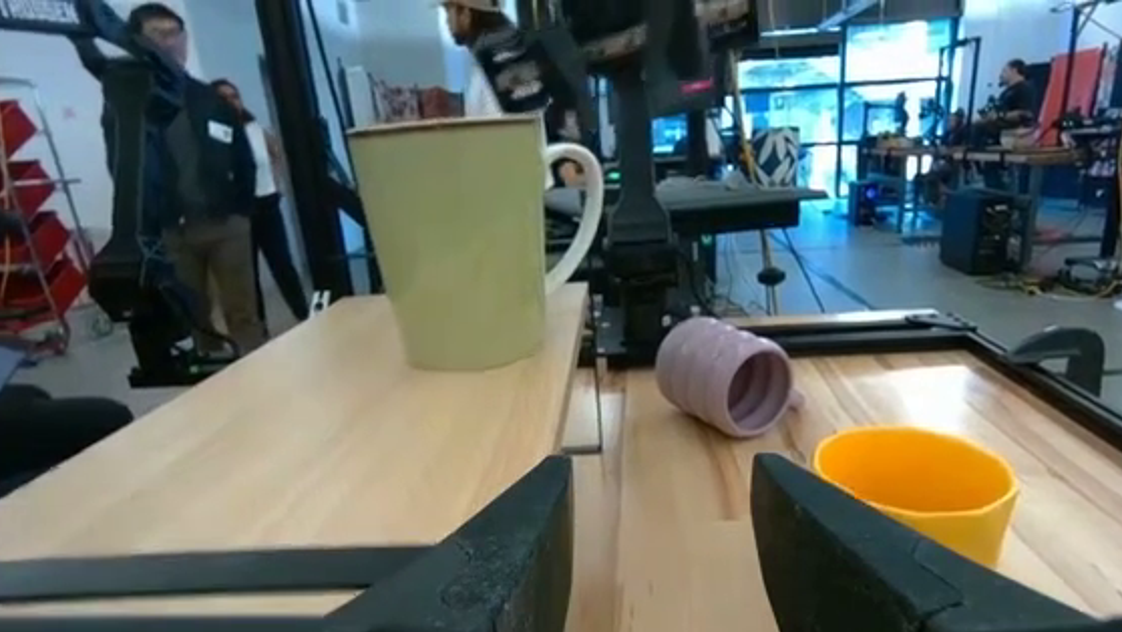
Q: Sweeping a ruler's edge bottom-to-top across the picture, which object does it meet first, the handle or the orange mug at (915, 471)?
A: the orange mug
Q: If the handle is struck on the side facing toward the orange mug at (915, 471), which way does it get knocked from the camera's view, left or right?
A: left
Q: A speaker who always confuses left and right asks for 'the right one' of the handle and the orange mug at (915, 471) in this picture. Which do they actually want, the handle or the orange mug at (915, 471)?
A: the handle
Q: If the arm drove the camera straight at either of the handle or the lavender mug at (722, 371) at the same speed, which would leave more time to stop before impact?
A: the lavender mug
